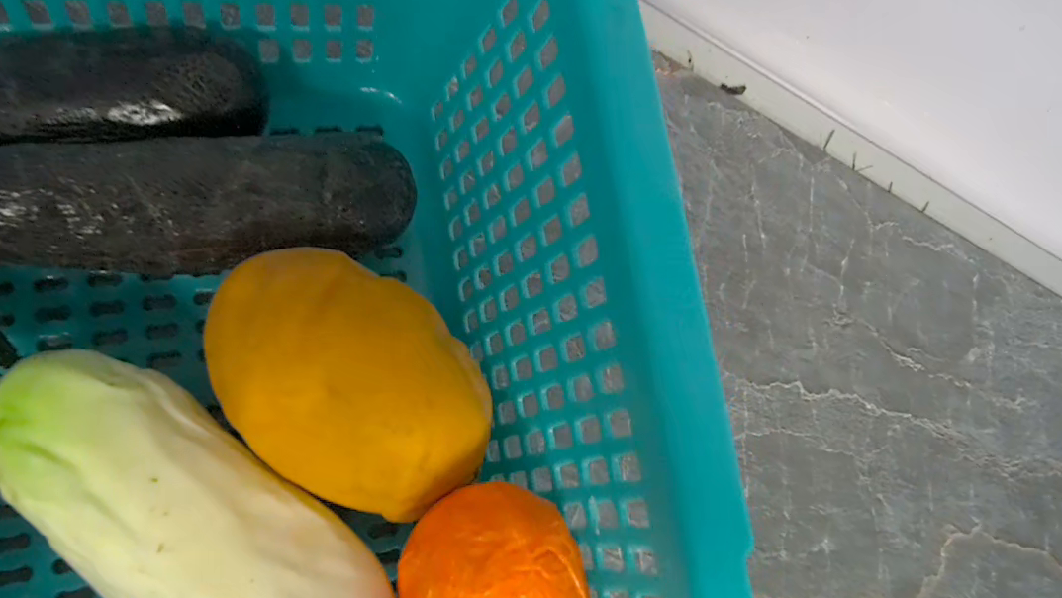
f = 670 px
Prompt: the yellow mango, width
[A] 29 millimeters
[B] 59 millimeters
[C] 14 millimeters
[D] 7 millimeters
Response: [B] 59 millimeters

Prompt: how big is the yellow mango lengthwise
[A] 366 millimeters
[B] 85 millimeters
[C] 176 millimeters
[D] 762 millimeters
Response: [B] 85 millimeters

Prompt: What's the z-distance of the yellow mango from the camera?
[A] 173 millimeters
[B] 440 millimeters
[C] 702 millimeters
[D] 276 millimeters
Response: [A] 173 millimeters

